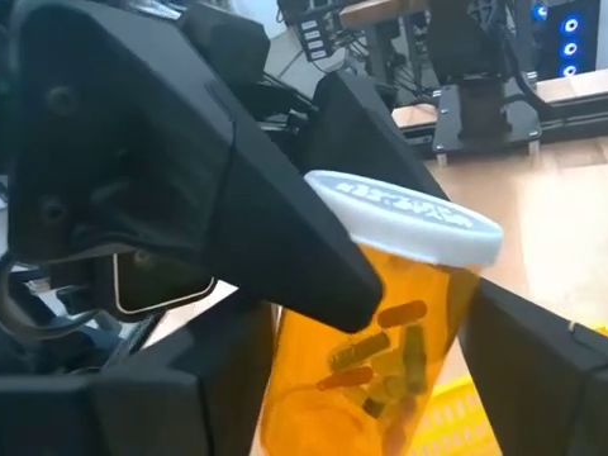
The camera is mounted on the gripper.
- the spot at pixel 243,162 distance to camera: 77 mm
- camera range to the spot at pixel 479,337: 88 mm
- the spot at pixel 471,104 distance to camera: 489 mm
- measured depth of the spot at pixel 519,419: 74 mm
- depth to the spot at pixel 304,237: 76 mm
